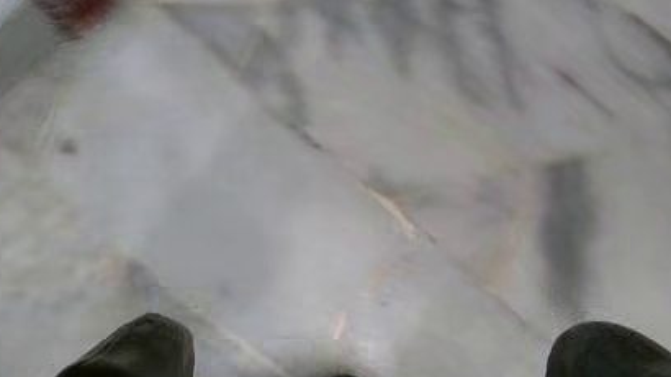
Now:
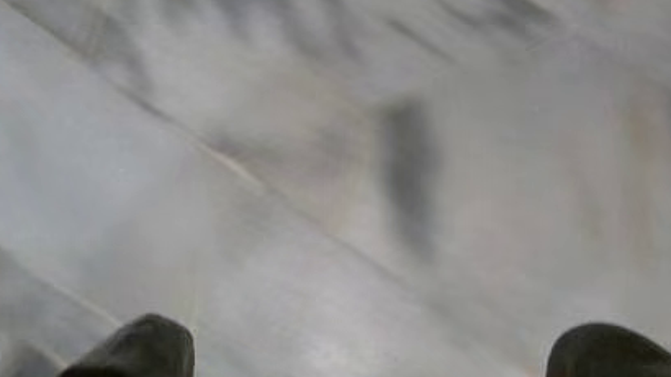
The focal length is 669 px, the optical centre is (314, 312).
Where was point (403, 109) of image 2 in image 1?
[563, 164]
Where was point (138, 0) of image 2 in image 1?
[301, 23]
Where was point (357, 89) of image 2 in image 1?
[519, 140]
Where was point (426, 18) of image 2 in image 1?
[596, 74]
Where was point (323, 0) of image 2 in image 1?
[491, 44]
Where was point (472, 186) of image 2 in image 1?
[629, 252]
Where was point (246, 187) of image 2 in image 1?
[397, 229]
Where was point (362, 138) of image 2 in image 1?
[520, 191]
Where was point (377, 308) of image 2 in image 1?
[521, 368]
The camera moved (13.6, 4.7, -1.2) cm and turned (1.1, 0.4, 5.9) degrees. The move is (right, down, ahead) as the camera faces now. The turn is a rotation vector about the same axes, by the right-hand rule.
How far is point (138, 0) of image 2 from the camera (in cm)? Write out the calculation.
Match in image 1: (301, 23)
Lens distortion: small
Corrected for the turn = (301, 23) rotated by (-1.1, -0.4, -5.9) degrees = (268, 41)
Disparity in x = 268 - 138 = 130 px
Pixels from centre = 268 - 314 = -46 px
Depth = (focal length * move right - pixels from centre * move ahead) / disparity = (669 * 13.6 - (-46) * (-1.2)) / 130 = (9098.4 - 55.2) / 130 = 9043.2 / 130 = 69.6 cm
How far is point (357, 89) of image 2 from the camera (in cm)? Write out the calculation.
Match in image 1: (519, 140)
Lens distortion: small
Corrected for the turn = (519, 140) rotated by (-1.1, -0.4, -5.9) degrees = (495, 134)
Disparity in x = 495 - 357 = 138 px
Pixels from centre = 495 - 314 = 181 px
Depth = (focal length * move right - pixels from centre * move ahead) / disparity = (669 * 13.6 - 181 * (-1.2)) / 138 = (9098.4 - (-217.2)) / 138 = 9315.6 / 138 = 67.5 cm
